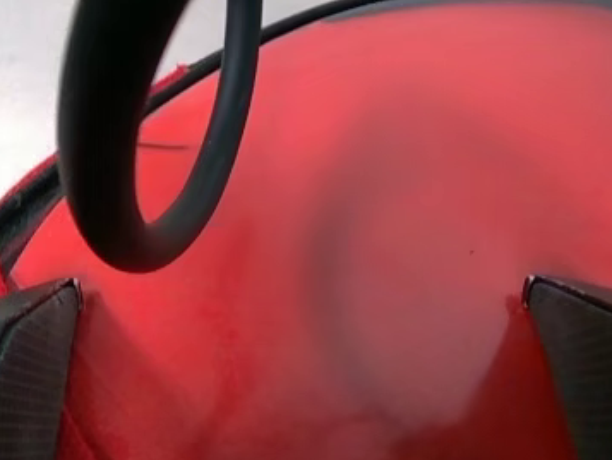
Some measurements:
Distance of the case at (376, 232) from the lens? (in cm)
roughly 11.0 cm

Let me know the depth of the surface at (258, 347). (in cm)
roughly 10.2 cm

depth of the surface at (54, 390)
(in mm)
roughly 81 mm

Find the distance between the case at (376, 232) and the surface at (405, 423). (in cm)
roughly 3.1 cm

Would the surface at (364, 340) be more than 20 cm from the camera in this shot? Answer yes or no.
no

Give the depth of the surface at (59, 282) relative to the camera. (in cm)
roughly 8.8 cm

